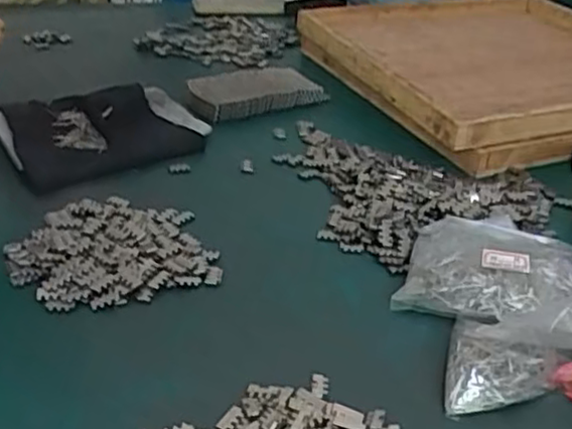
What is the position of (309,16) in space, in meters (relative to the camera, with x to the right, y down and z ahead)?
(0.035, -0.292, 1.056)

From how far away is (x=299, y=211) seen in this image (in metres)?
0.68

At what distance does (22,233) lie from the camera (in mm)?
603

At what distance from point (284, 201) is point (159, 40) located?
0.49 m

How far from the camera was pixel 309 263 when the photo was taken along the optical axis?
60.4cm

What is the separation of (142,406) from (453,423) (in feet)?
0.63

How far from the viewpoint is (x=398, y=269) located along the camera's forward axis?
0.58m

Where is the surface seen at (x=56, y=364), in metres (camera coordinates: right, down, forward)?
(-0.153, 0.100, 0.475)

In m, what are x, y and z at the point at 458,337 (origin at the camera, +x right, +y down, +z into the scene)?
(0.114, 0.081, 0.472)

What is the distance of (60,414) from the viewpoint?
43.4cm

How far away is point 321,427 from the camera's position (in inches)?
16.74

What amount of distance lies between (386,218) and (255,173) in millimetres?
173

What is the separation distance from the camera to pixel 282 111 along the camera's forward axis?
33.73 inches

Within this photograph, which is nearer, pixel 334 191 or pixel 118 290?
pixel 118 290

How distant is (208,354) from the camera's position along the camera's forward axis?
50.5 centimetres

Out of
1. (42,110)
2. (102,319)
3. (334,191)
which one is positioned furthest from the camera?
(42,110)

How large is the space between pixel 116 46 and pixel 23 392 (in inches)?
28.23

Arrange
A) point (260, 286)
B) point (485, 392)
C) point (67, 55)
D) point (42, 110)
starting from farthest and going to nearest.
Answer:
point (67, 55)
point (42, 110)
point (260, 286)
point (485, 392)

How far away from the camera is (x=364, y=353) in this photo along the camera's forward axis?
51.0 cm

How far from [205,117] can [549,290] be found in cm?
44.2

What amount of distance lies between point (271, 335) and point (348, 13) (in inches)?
29.52

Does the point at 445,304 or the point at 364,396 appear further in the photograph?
the point at 445,304

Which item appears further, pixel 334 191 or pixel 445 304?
pixel 334 191
